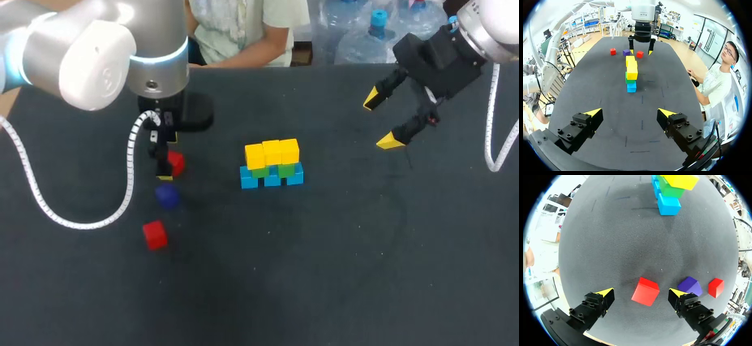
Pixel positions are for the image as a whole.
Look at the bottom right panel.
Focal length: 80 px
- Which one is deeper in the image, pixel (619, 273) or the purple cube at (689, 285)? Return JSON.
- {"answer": "pixel (619, 273)"}
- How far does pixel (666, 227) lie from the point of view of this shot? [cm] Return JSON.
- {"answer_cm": 11.2}
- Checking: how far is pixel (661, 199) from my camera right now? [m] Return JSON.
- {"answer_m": 0.079}
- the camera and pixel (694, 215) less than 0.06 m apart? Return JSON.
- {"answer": false}
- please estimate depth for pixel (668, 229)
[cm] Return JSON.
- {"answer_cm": 11.2}
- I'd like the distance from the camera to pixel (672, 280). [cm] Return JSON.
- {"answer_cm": 11.8}
